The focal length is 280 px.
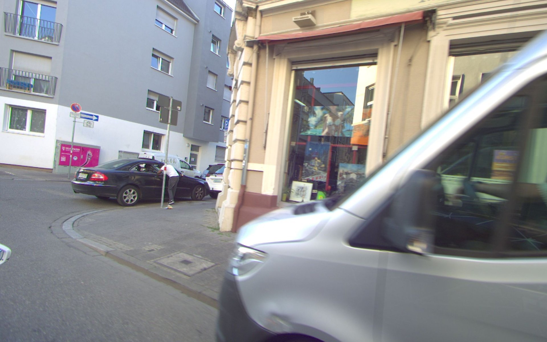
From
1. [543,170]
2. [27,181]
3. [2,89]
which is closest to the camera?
[543,170]

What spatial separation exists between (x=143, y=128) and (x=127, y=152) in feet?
6.73

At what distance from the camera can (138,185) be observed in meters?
8.65

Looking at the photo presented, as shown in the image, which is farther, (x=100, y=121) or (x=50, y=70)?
(x=100, y=121)

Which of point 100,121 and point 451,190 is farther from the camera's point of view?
point 100,121

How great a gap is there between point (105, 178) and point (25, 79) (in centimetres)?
1094

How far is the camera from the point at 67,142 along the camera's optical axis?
48.9 ft

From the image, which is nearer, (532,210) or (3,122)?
(532,210)

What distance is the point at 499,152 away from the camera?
110cm

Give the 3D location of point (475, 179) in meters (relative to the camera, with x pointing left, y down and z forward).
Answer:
(-0.79, 0.00, 1.10)

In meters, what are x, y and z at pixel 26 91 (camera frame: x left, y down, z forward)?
(12.45, -4.21, 14.13)

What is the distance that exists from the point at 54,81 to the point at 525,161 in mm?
18638

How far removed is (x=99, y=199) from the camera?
30.1 ft

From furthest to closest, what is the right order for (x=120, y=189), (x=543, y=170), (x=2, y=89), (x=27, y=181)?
(x=2, y=89)
(x=27, y=181)
(x=120, y=189)
(x=543, y=170)

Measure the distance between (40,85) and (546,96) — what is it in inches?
749

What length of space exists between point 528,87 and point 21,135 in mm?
19067

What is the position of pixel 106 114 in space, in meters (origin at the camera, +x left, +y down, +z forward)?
(9.93, -3.65, 16.56)

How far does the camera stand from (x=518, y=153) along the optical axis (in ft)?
3.44

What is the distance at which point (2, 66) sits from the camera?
13832 millimetres

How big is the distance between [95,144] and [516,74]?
18932mm

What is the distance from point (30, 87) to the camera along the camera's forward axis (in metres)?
14.3

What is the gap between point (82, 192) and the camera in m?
7.92

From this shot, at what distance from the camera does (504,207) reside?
39.7 inches
